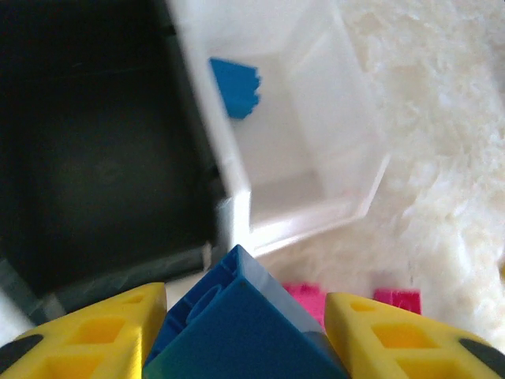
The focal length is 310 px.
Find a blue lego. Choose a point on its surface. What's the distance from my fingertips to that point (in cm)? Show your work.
Where the fingertips would meet: pixel (249, 305), depth ≈ 9.4 cm
Blue lego: pixel (237, 79), depth ≈ 23.9 cm
Ahead = object depth - fingertip depth = 23.9 - 9.4 = 14.5 cm
Right of the fingertips ≈ -0.8 cm
Down from the fingertips ≈ -12.1 cm
Straight-line distance = √(ahead² + right² + down²) = √(14.5² + (-0.8)² + (-12.1)²) = 18.9 cm
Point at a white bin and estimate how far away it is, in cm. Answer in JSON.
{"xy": [304, 162], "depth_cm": 28.0}
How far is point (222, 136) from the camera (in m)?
0.178
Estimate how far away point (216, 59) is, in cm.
23.6
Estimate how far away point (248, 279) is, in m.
0.072
